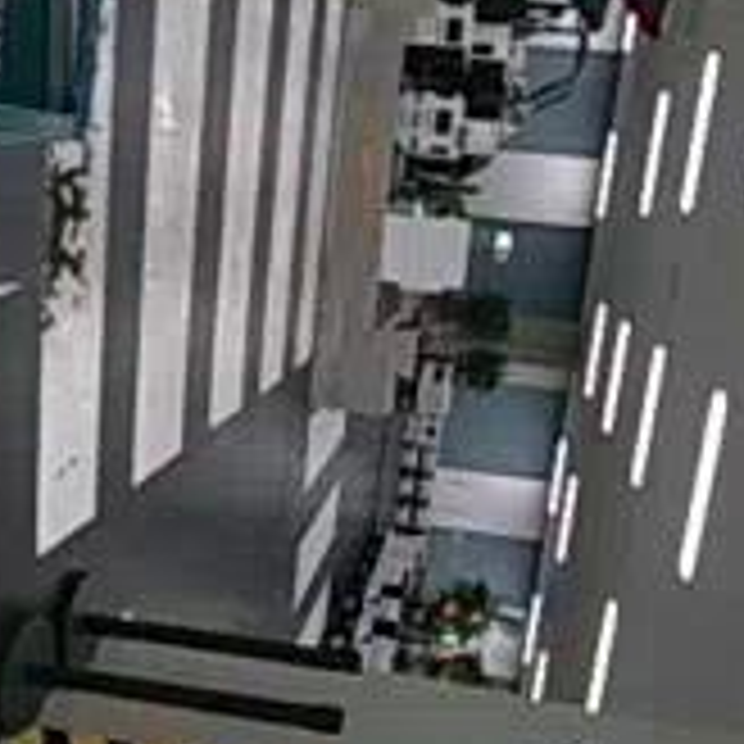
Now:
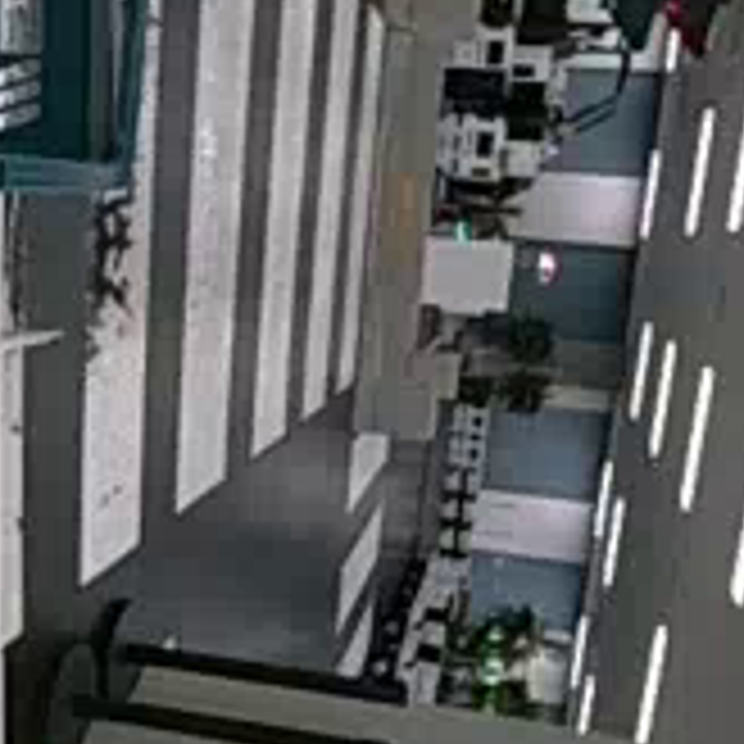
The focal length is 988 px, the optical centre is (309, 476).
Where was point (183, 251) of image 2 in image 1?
[140, 222]
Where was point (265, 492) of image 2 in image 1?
[222, 466]
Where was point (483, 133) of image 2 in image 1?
[442, 111]
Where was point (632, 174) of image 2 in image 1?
[589, 154]
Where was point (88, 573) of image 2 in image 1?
[45, 544]
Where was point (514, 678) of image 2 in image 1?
[469, 652]
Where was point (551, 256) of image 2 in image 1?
[508, 234]
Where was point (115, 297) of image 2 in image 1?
[71, 268]
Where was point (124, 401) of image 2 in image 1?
[81, 373]
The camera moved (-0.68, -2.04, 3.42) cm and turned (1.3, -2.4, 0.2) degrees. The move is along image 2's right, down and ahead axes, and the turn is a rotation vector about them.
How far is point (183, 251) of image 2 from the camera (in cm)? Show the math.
In image 1: (140, 222)
Lens distortion: small
With the camera's turn undone = (140, 222) rotated by (-1.3, 2.4, -0.2) degrees = (182, 248)
Disparity in y = 248 - 251 = -3 px, too small to triangulate
Estimated depth: about 311.2 cm
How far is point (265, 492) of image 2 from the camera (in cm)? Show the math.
In image 1: (222, 466)
Lens distortion: small
With the camera's turn undone = (222, 466) rotated by (-1.3, 2.4, -0.2) degrees = (264, 489)
Disparity in y = 489 - 492 = -3 px, too small to triangulate
Estimated depth: about 457.4 cm
